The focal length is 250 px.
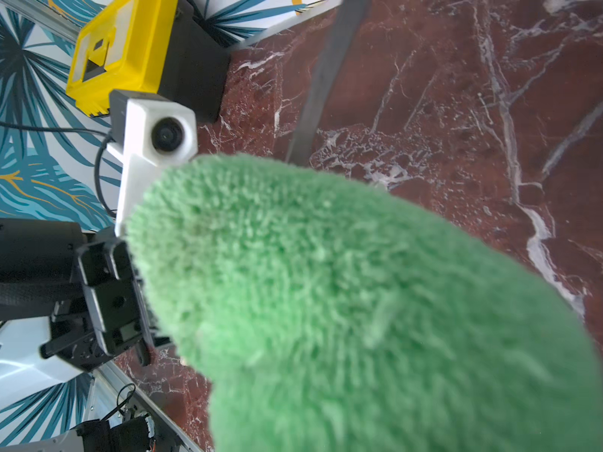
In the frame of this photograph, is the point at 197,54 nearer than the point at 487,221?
No

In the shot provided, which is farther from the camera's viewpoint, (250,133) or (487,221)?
(250,133)

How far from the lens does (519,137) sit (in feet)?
0.846

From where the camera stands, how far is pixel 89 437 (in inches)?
16.15

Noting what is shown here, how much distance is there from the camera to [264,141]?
447 mm

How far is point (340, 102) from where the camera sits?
372 mm

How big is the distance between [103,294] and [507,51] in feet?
1.345

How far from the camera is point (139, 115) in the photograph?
0.135 meters

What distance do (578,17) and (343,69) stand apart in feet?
0.789

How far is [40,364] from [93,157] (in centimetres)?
61.0

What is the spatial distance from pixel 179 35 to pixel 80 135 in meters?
0.406

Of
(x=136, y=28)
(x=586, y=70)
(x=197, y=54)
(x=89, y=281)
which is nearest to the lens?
(x=89, y=281)

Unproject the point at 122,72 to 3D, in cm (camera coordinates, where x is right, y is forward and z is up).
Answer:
(-28.4, 39.0, 22.7)

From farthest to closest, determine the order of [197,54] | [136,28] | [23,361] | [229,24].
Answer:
[229,24] > [197,54] > [136,28] > [23,361]

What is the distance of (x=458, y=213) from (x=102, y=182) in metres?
0.807

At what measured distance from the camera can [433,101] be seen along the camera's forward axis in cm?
30.4

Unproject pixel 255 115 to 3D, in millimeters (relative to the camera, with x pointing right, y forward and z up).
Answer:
(-87, 467, 192)

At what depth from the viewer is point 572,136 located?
0.779 feet

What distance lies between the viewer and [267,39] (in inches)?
18.68

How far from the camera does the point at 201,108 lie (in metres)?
0.489

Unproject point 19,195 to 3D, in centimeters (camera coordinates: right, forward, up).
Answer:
(-62.1, 53.6, 6.2)

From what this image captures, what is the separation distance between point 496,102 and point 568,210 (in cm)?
11.9

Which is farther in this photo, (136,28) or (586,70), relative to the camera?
(136,28)
